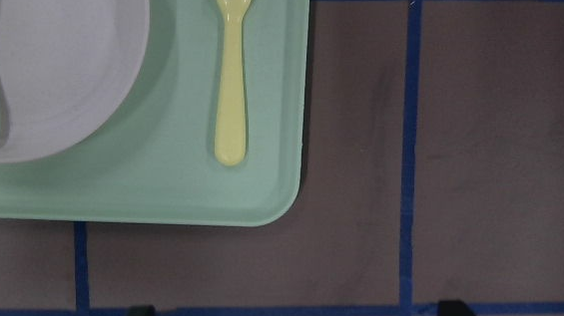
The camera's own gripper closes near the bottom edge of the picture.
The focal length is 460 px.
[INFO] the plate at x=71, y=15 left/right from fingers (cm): left by 14.6
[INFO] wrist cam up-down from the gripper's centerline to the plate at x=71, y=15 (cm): up by 13.3
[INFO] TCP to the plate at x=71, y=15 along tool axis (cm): 18.1
